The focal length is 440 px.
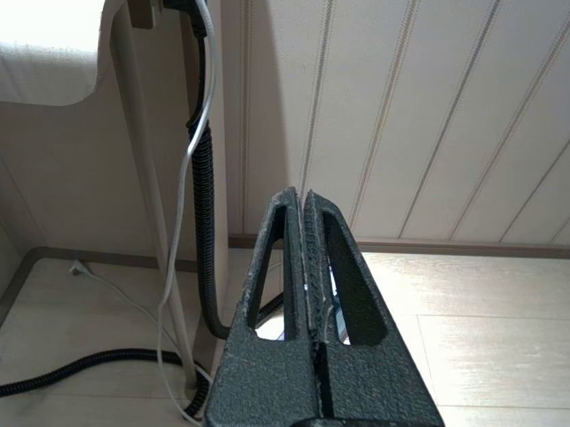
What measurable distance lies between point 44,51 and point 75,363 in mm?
741

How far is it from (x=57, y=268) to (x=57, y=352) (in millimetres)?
219

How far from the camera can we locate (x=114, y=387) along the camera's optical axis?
82.8cm

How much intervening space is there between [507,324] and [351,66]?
26.61 inches

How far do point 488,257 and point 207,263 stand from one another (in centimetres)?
77.8

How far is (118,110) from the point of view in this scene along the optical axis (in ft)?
2.39

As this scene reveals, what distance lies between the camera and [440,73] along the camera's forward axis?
766 millimetres

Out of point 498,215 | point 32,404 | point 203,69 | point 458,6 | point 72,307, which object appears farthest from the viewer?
point 498,215

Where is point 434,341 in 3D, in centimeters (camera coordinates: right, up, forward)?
(32.0, -27.4, 95.8)

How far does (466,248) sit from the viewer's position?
3.661 feet

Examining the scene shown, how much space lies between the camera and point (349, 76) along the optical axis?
765 millimetres

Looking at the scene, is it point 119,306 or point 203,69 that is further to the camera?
point 119,306

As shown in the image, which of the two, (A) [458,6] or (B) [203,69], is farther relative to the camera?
(A) [458,6]

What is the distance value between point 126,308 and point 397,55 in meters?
0.73

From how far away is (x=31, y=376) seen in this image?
0.82 meters

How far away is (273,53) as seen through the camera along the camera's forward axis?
0.73 m

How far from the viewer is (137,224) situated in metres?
0.95

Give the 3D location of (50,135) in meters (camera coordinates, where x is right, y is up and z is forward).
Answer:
(-0.413, 0.139, 0.765)

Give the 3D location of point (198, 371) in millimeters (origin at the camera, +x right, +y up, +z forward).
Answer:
(-160, -292, 809)

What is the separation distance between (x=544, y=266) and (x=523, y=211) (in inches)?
7.43

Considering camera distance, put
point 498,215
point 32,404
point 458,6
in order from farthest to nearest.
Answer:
point 498,215 > point 32,404 > point 458,6

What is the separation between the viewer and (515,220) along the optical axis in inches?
41.57
